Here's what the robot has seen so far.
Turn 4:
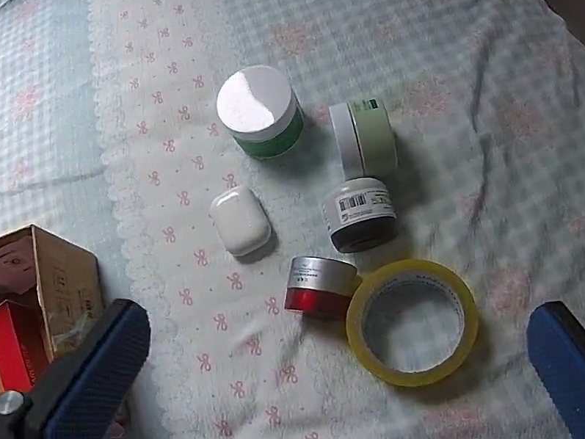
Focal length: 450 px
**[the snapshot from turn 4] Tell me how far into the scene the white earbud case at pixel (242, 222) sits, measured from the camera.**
Looks like 37.7 cm.

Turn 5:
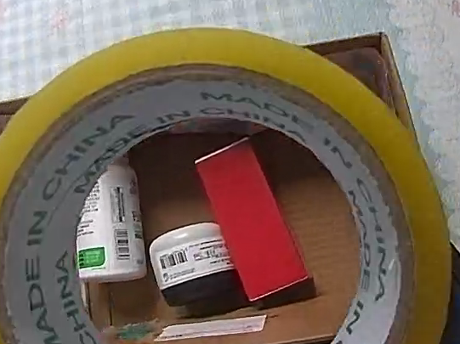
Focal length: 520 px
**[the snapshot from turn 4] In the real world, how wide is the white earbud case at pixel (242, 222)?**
4.5 cm or so.

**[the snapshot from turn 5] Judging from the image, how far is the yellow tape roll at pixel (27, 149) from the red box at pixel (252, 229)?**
That's roughly 25.5 cm.

